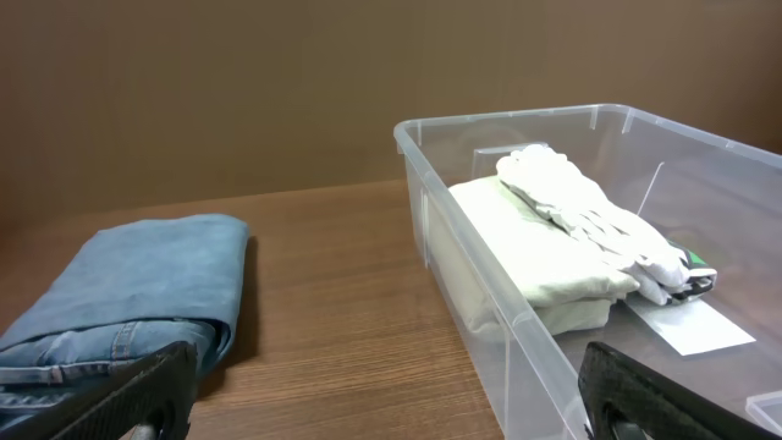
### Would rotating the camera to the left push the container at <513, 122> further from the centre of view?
yes

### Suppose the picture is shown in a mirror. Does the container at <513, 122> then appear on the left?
yes

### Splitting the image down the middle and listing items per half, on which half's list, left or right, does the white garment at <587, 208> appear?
right

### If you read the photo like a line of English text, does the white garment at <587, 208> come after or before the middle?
after

